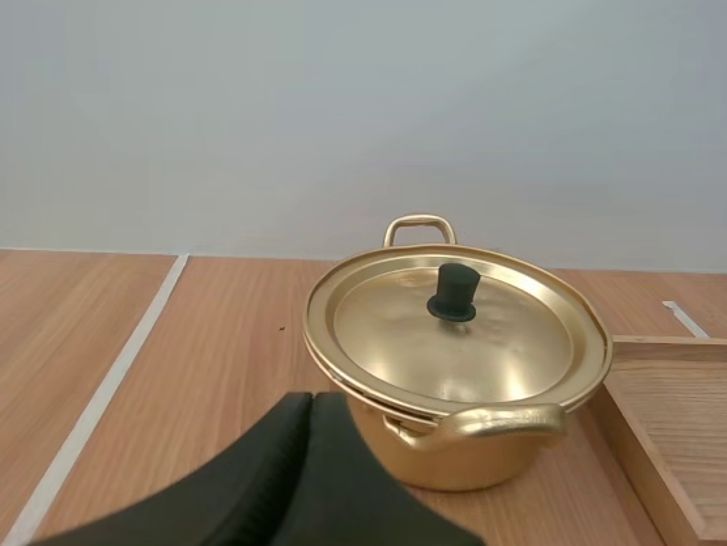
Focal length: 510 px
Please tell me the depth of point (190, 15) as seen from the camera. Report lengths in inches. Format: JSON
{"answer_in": 15.5}
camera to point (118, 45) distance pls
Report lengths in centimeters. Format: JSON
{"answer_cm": 40.3}
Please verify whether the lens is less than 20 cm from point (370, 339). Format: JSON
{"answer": false}
